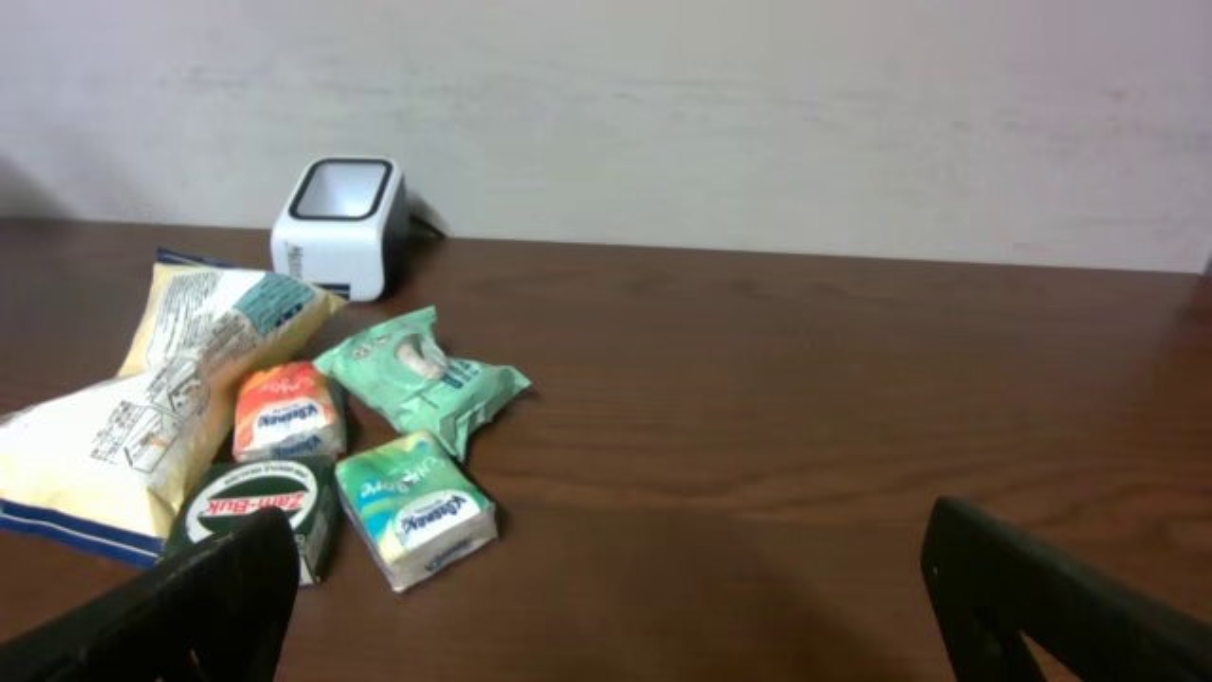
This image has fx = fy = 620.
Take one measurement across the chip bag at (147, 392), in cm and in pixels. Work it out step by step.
Physical span ≈ 18.5 cm
Edges: (44, 534), (238, 269)
Apparent span = √((238 − 44)² + (534 − 269)²) = 328 px
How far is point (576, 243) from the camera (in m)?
0.615
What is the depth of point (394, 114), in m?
0.568
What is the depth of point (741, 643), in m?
0.254
